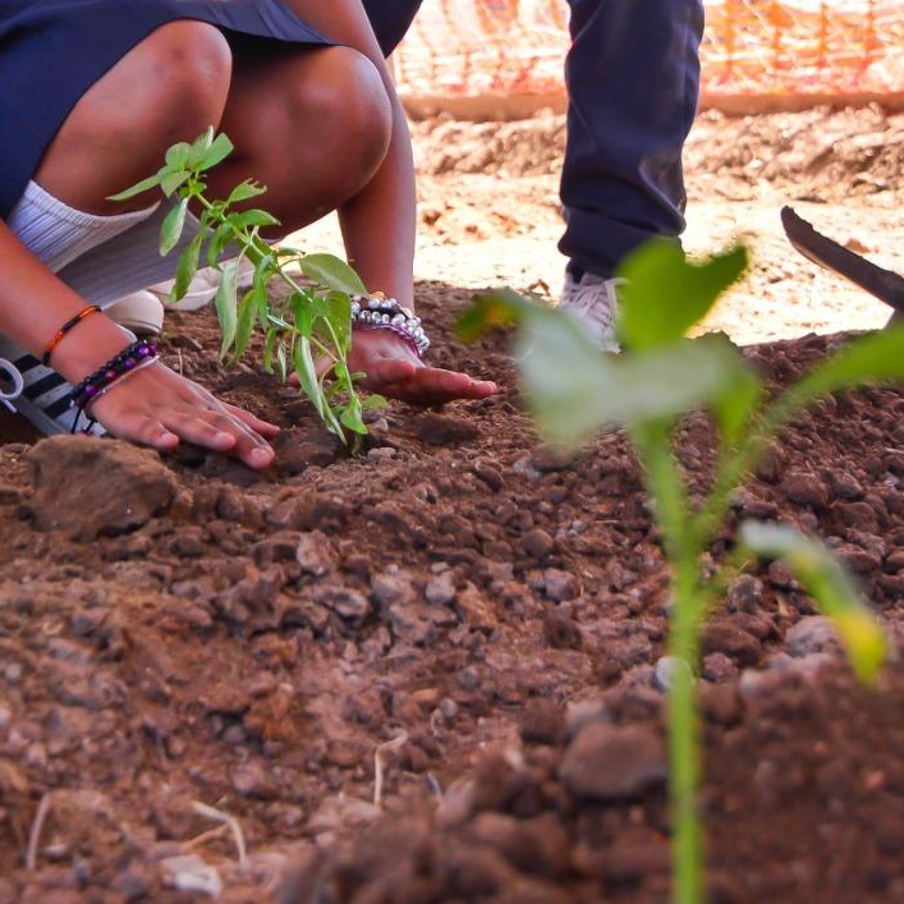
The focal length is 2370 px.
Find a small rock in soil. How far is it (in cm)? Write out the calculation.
Pixel: (96, 485)
Edge pixels: (31, 480), (175, 491)
Size in the image = √((175 − 31)² + (491 − 480)²) = 144 px
True size ≈ 13.2 cm
Distance = focal length × true size ÷ size in the image = 2370 × 13.2 ÷ 144 = 217.2 cm
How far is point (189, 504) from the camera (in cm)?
218.3
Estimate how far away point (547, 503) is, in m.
2.303
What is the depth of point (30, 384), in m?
2.669
